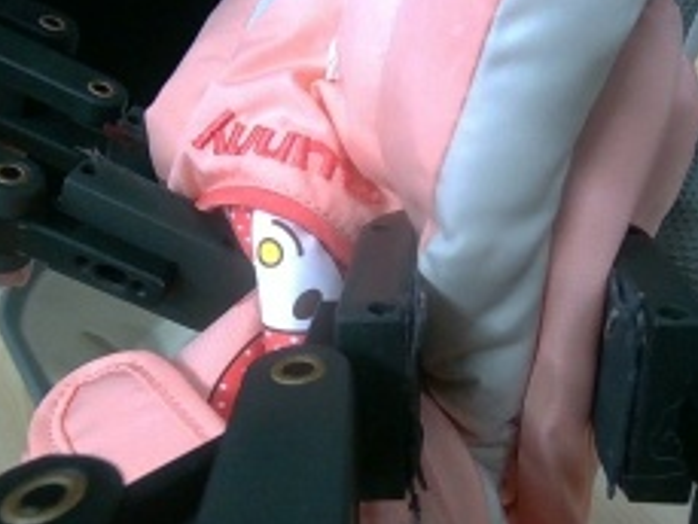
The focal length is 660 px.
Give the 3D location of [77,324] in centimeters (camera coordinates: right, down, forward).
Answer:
(-14.1, 3.3, 37.1)

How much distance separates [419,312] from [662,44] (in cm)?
4.7

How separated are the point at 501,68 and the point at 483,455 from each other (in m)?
0.05

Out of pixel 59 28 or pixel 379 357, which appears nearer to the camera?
pixel 379 357

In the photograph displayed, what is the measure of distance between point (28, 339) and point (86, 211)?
0.24m

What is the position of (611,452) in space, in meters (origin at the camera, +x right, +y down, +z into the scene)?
(0.033, 0.024, 0.080)

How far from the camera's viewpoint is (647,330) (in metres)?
0.07

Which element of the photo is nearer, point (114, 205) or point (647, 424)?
point (647, 424)

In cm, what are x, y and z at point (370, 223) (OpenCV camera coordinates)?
(0.3, -0.5, 9.4)

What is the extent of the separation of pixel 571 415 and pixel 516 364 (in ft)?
0.03

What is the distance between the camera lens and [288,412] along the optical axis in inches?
2.49

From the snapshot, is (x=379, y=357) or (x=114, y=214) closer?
(x=379, y=357)

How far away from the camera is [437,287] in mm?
82

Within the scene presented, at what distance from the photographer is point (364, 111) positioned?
0.09m

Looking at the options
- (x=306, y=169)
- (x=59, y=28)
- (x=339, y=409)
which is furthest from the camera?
(x=59, y=28)

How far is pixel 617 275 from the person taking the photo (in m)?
0.08

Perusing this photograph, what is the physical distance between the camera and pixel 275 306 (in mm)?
96

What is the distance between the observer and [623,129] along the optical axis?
0.263 ft

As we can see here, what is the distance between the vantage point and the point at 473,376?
0.09m

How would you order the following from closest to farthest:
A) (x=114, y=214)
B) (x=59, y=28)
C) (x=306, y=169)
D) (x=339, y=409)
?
(x=339, y=409) < (x=306, y=169) < (x=114, y=214) < (x=59, y=28)

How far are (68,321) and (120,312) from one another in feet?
0.10

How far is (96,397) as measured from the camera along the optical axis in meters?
0.09
